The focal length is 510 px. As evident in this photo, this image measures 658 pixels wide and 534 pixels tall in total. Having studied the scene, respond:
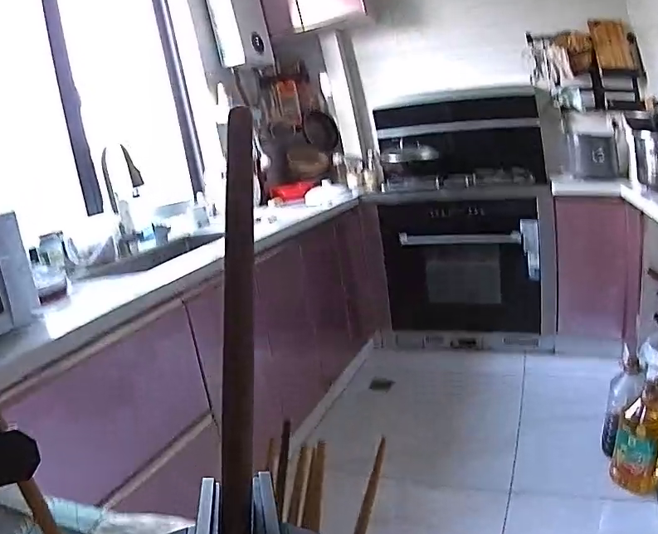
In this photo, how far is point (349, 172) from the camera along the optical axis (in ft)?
9.058

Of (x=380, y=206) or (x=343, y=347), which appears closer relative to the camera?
(x=343, y=347)

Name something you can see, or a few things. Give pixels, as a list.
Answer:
- darker chopstick (238,308)

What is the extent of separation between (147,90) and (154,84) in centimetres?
7.3

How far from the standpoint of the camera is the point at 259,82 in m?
2.726

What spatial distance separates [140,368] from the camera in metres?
1.048

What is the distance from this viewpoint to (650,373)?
142.7 cm

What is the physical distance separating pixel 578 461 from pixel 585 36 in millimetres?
2059

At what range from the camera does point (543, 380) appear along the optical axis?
81.10 inches

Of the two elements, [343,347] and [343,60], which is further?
[343,60]

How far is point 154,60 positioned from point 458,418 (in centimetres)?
209.4

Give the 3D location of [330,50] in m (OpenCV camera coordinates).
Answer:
(0.056, -1.253, 2.757)

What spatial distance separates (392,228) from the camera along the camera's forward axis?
2419 mm

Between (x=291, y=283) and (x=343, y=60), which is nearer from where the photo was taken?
(x=291, y=283)

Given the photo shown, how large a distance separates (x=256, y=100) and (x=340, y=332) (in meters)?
1.348

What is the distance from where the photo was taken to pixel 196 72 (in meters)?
2.341

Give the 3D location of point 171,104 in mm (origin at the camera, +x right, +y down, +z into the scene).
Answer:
(-729, -826, 2337)

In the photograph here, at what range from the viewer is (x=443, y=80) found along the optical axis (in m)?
2.659
